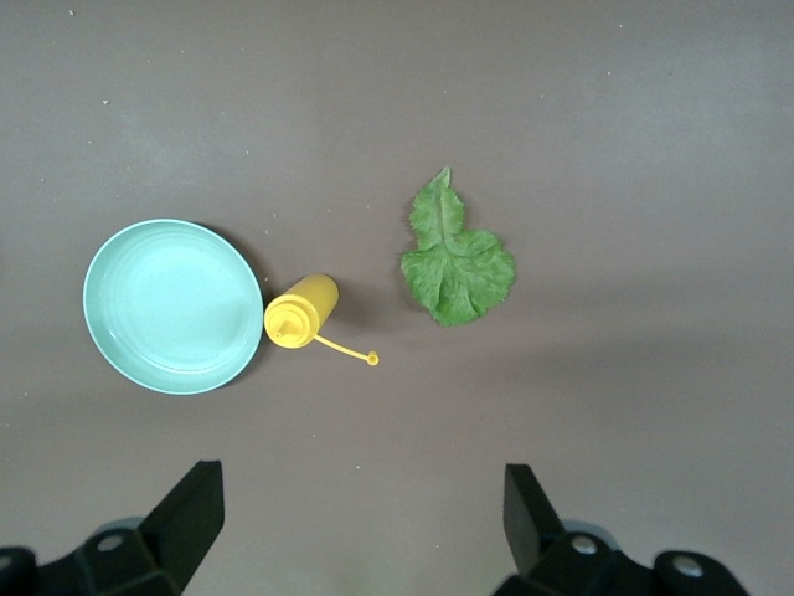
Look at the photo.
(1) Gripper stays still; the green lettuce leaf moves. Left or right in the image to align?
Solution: left
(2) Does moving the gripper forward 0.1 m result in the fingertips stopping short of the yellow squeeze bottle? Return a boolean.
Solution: true
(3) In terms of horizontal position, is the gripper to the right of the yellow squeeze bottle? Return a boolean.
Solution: true
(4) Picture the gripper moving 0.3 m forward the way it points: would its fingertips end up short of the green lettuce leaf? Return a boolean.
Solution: true
